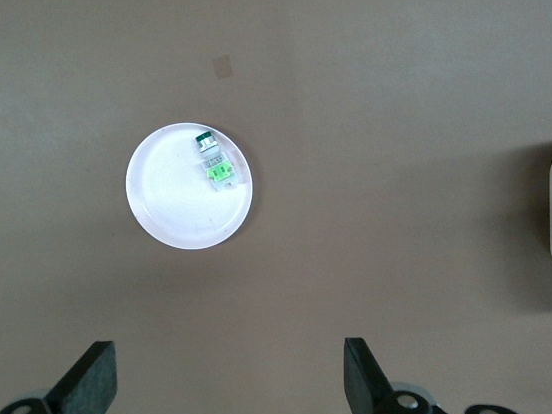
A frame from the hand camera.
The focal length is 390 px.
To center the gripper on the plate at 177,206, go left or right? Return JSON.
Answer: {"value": "left"}
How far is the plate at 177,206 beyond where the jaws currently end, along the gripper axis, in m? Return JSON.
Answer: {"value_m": 0.419}
